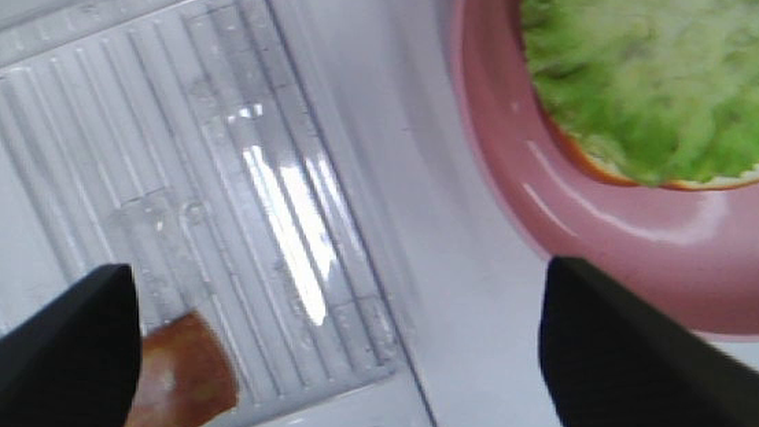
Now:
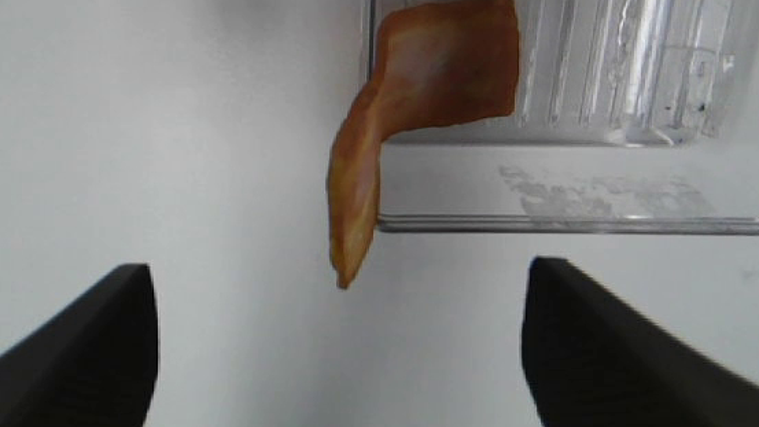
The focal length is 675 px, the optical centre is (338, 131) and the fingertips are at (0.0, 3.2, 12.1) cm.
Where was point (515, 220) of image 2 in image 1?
out of view
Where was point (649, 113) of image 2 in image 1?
[355, 359]
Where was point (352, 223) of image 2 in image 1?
out of view
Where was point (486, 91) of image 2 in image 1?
[208, 393]
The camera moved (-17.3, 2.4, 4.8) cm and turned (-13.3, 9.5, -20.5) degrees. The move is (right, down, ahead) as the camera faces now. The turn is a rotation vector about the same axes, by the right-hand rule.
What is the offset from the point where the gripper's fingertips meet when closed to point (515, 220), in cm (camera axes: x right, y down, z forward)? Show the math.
Match in image 1: out of view, so can't triangulate
Estimated depth ≈ 20.3 cm
Right of the camera = (x - centre x) * depth / focal length = (515 - 338) * 20.3 / 675 = 5.3 cm
Down from the camera = (y - centre y) * depth / focal length = (220 - 131) * 20.3 / 675 = 2.7 cm
From the fingertips = (right, down, depth) - fingertips = (5.3, 2.7, 20.3) - (0.0, 3.2, 12.1) = (5.3, -0.5, 8.2) cm
Would closing now pinch that exact spot? no
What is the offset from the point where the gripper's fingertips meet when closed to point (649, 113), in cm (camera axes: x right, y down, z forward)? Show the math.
Match in image 1: (355, 359)
Lens distortion: small
Without the rotation = (355, 359) rotated by (13.3, -9.5, 20.5) degrees = (195, 172)
Parallax in x = 195 - 649 = -454 px
Pixels from centre = 195 - 338 = -143 px
Depth = (focal length * move right - pixels from centre * move ahead) / parallax = (675 * (-17.3) - (-143) * 4.8) / (-454) = (-11677.5 - (-686.4)) / (-454) = -10991.1 / (-454) = 24.2 cm
Right of the camera = (x - centre x) * depth / focal length = (649 - 338) * 24.2 / 675 = 11.1 cm
Down from the camera = (y - centre y) * depth / focal length = (113 - 131) * 24.2 / 675 = -0.6 cm
From the fingertips = (right, down, depth) - fingertips = (11.1, -0.6, 24.2) - (0.0, 3.2, 12.1) = (11.1, -3.8, 12.1) cm
Would closing now pinch that exact spot? no
